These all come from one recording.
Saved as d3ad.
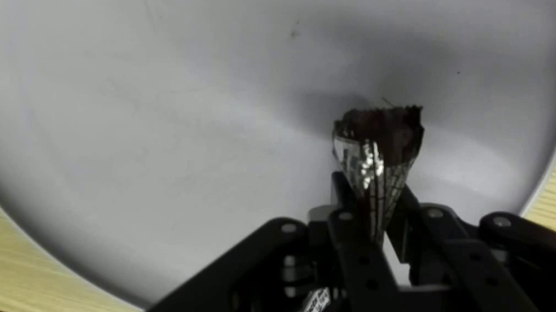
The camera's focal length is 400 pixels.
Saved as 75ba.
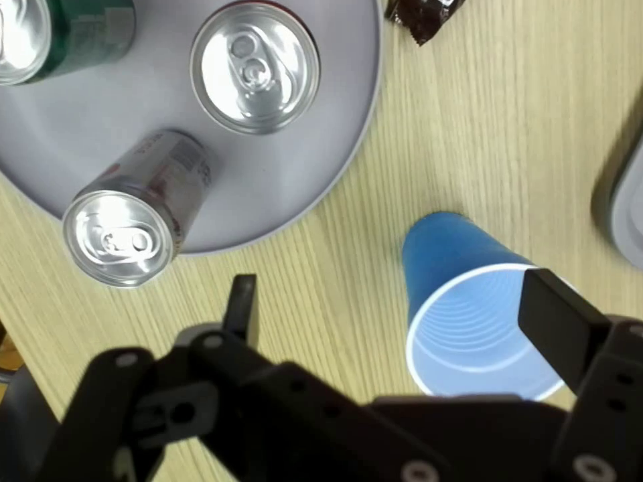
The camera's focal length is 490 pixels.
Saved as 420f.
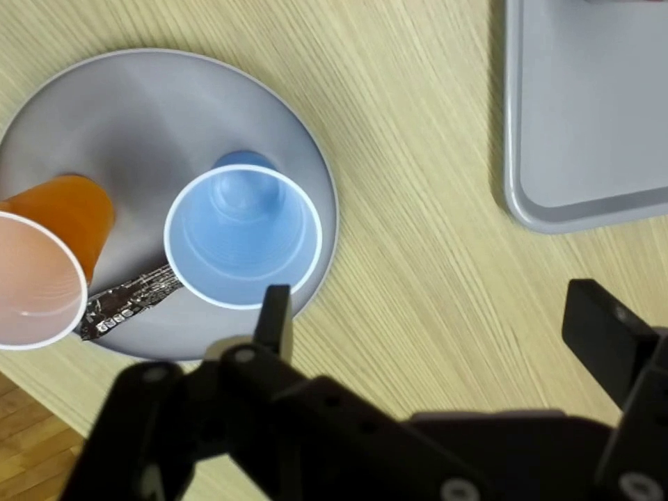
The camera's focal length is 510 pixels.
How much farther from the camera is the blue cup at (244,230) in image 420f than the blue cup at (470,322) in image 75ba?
7.4 centimeters

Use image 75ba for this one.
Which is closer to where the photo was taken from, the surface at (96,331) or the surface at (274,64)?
the surface at (274,64)

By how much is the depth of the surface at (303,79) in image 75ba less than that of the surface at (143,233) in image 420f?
21.2 centimeters

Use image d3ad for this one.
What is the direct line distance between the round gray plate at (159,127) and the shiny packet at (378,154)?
around 10.5 centimeters

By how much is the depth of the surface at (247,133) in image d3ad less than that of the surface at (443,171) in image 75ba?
15.5 centimeters

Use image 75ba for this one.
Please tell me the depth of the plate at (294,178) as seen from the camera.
around 33.1 centimeters

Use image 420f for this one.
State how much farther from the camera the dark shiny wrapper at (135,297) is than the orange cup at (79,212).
around 7.3 centimeters

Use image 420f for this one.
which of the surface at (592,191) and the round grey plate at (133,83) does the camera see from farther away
the surface at (592,191)

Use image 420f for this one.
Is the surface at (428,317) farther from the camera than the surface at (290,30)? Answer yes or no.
yes

